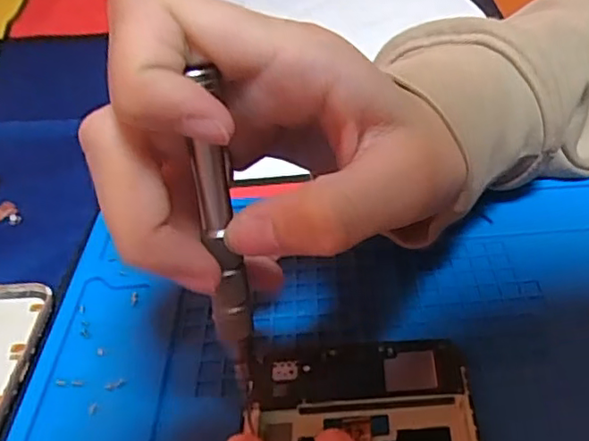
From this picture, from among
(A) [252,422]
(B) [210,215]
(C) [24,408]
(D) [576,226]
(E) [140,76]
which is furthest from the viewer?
(D) [576,226]

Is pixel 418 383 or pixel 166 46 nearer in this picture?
pixel 166 46

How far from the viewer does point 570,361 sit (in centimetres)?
19.3

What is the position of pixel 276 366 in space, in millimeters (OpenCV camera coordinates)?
(-4, 47, 198)

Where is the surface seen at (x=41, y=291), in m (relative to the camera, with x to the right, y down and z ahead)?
(-0.091, 0.026, 0.243)

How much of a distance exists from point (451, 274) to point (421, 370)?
0.172ft

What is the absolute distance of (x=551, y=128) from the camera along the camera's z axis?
0.228 meters

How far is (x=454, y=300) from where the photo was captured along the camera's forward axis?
0.220 meters

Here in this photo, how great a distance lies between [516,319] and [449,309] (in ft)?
0.082

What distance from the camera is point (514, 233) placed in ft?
0.796

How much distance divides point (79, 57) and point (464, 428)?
1.134ft

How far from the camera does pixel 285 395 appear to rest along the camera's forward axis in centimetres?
19.1

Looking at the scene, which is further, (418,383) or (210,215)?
(418,383)

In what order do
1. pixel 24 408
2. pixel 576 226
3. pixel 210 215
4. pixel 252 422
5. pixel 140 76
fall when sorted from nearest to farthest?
1. pixel 140 76
2. pixel 210 215
3. pixel 252 422
4. pixel 24 408
5. pixel 576 226

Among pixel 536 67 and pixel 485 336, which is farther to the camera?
pixel 536 67

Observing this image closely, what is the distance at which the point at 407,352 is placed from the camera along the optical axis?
0.196 metres

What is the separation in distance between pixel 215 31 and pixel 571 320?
159 mm

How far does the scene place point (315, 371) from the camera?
196 mm

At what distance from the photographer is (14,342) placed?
8.98 inches

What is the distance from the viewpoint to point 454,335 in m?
0.207

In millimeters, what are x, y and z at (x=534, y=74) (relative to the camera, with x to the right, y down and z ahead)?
(98, -59, 225)

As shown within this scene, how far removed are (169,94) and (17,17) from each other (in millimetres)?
390
